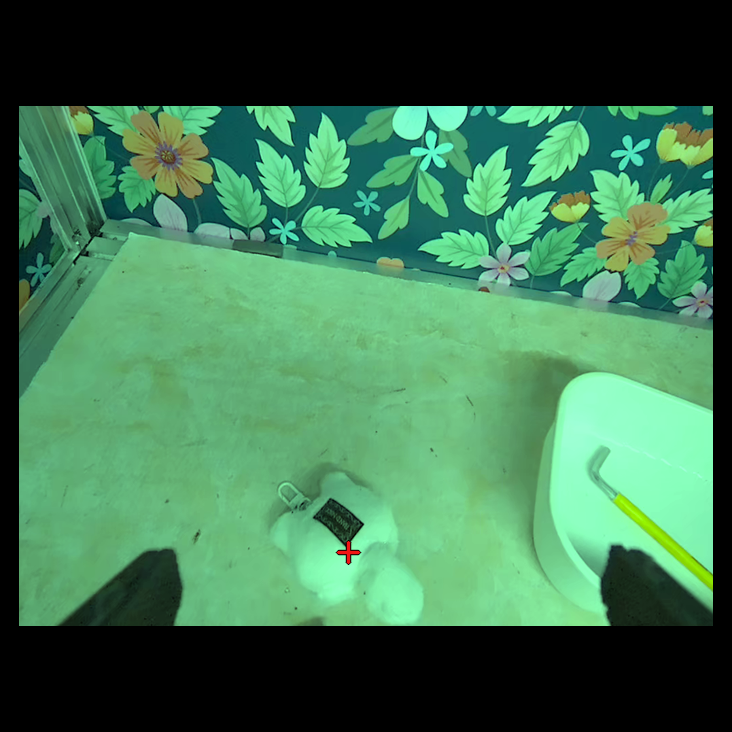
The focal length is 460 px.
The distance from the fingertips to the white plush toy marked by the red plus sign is 20.9 cm.
